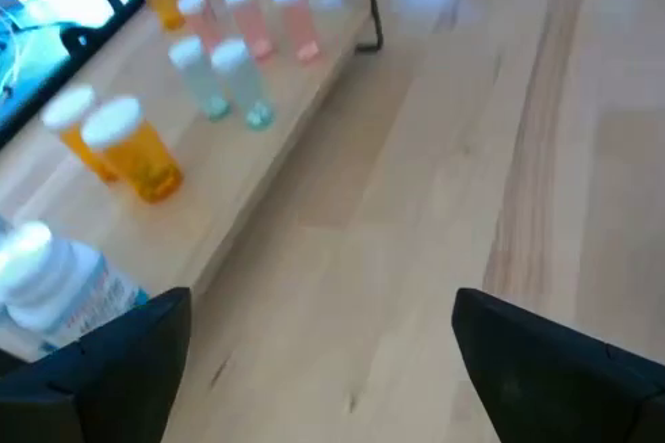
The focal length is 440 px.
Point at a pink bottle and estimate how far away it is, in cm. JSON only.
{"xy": [251, 31], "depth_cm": 39.2}
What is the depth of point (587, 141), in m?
0.292
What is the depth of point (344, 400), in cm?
24.3
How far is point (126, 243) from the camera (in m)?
0.314
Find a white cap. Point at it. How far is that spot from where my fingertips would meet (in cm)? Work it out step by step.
Where the fingertips would meet: at (320, 315), depth ~ 11.0 cm
White cap: at (115, 119), depth ~ 29.1 cm
Ahead = object depth - fingertip depth = 29.1 - 11.0 = 18.1 cm
Right of the fingertips ~ -11.9 cm
Down from the fingertips ~ -9.8 cm
Distance = sqrt(ahead**2 + right**2 + down**2) = sqrt(18.1**2 + (-11.9)**2 + (-9.8)**2) = 23.8 cm
